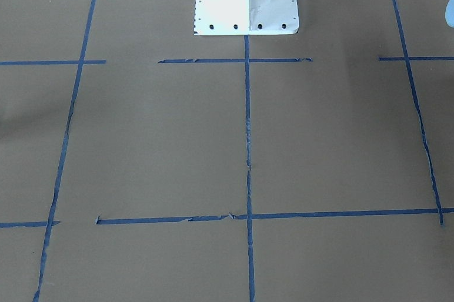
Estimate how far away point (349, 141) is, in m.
0.92
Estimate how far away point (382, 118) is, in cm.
95.2
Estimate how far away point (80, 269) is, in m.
0.78
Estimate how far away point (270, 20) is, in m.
1.03
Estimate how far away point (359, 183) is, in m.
0.88
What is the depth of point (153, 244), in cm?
80.5
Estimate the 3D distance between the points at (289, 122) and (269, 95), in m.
0.09
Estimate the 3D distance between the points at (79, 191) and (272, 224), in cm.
40.7
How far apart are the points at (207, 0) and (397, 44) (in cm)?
50.4
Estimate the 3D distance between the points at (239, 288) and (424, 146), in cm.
51.7
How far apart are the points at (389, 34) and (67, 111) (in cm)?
80.9
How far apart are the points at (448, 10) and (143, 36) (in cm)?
72.2
